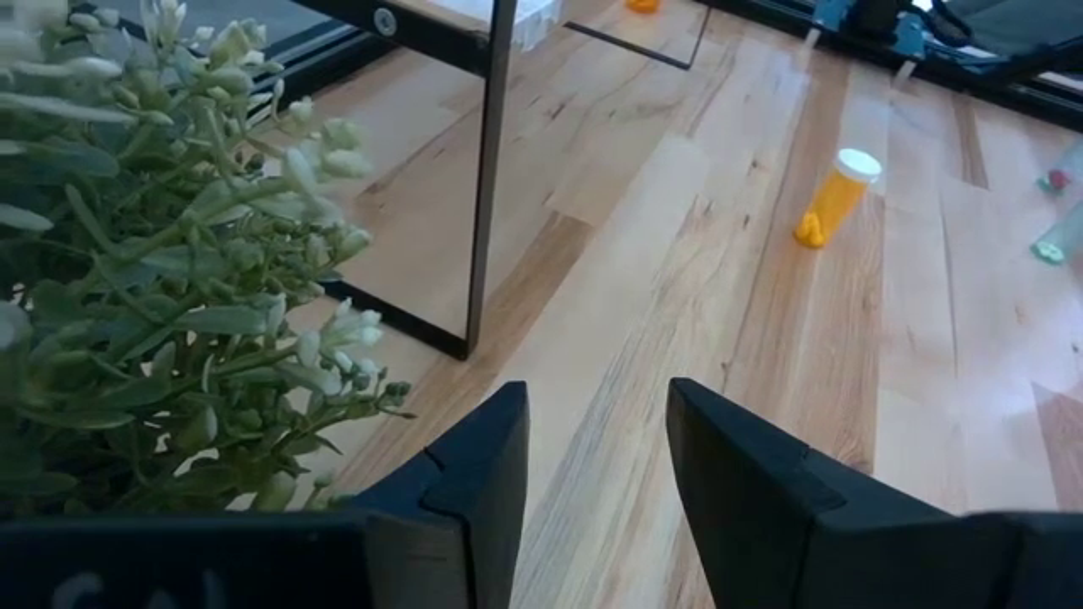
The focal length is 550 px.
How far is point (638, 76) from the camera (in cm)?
49.0
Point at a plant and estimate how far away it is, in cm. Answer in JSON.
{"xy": [166, 246], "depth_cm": 9.6}
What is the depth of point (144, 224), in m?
0.099
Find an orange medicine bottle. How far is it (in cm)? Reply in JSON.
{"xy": [855, 171], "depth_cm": 31.9}
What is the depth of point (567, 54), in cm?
49.7
